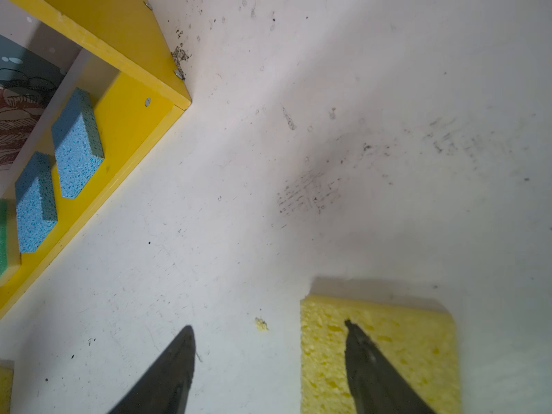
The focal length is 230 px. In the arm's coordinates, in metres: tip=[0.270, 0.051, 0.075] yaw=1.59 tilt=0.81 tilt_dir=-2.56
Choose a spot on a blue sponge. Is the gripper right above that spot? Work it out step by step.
Blue sponge: pixel (79, 154)
Where the gripper would land: (309, 310)
Offset right in the image ≈ -0.277 m
Offset up in the image ≈ 0.140 m
Image right, in the arm's axes = (cos(yaw), sin(yaw)) = (cos(1.59), sin(1.59)) = (-0.019, 1.000)
Image up, in the arm's axes = (-sin(yaw), cos(yaw)) = (-1.000, -0.019)
Move = offset right × image right + offset up × image up = -0.277 × (-0.019, 1.000) + 0.140 × (-1.000, -0.019) = (-0.135, -0.280) m
Target = tip + move = (0.270, 0.051) + (-0.135, -0.280) = (0.135, -0.229) m
Length of the move = √((-0.135)² + (-0.280)²) = 0.311 m
Lined up (within 0.02 m)? 0.311 ≥ 0.02, so no
